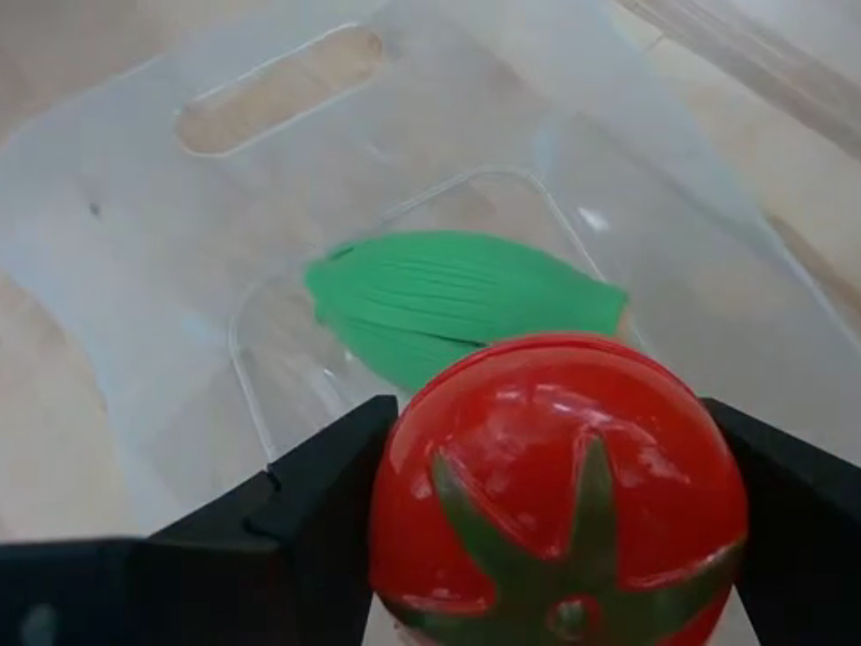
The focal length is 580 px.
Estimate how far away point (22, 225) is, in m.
0.223
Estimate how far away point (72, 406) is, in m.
0.196
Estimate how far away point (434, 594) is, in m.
0.069
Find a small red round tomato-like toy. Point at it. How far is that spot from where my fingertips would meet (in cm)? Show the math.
Where the fingertips would meet: pixel (555, 430), depth ≈ 11.0 cm
Small red round tomato-like toy: pixel (558, 521), depth ≈ 6.7 cm
Ahead = object depth - fingertip depth = 6.7 - 11.0 = -4.3 cm
Right of the fingertips ≈ -0.3 cm
Down from the fingertips ≈ 0.3 cm
Total distance = sqrt(ahead^2 + right^2 + down^2) = sqrt((-4.3)^2 + (-0.3)^2 + 0.3^2) = 4.3 cm
